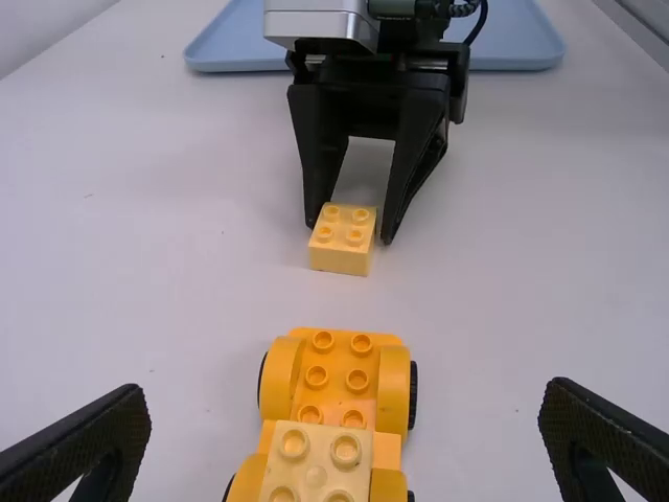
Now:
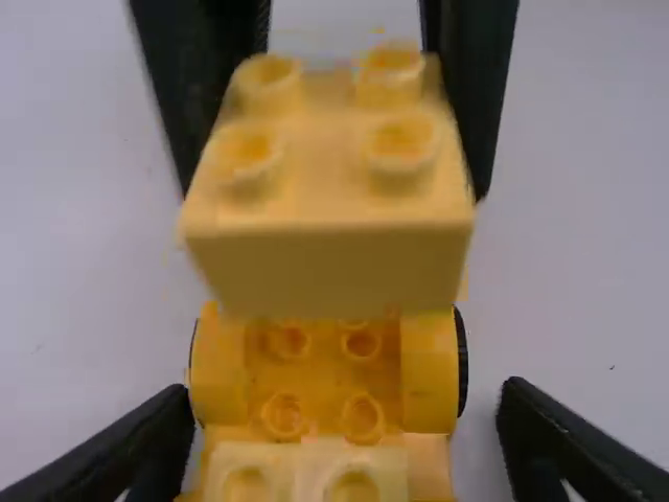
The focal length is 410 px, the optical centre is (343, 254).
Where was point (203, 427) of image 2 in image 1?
[263, 421]
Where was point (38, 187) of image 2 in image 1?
[146, 262]
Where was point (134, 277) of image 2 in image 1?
[212, 330]
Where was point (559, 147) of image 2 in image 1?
[509, 259]
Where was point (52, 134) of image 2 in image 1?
[155, 222]
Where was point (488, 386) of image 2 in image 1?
[438, 420]
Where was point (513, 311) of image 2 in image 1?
[461, 372]
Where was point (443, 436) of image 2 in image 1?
[398, 436]
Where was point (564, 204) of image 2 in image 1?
[506, 301]
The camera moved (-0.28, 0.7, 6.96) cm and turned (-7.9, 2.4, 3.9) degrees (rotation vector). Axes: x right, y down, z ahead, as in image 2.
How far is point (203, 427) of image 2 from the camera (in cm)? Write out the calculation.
Same point in image 1: (263, 421)
Lens distortion: small
Corrected for the turn = (263, 421) rotated by (7.9, -2.4, -3.9) degrees = (258, 365)
Parallax in y = 365 - 427 = -62 px
Pixels from centre = 365 - 254 = 111 px
Depth = (focal length × move down - pixels from centre × move ahead) / parallax = (410 × 0.7 - 111 × 6.96) / (-62) = (287 - 772.56) / (-62) = -485.56 / (-62) = 7.8 cm
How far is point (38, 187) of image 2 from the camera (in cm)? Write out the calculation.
Same point in image 1: (146, 262)
Lens distortion: small
Corrected for the turn = (146, 262) rotated by (7.9, -2.4, -3.9) degrees = (123, 219)
Parallax in x = 123 - 38 = 85 px
Pixels from centre = 123 - 343 = -220 px
Depth = (focal length × move right - pixels from centre × move ahead) / parallax = (410 × (-0.28) - (-220) × 6.96) / 85 = (-114.8 - (-1531.2)) / 85 = 1416.4 / 85 = 16.7 cm
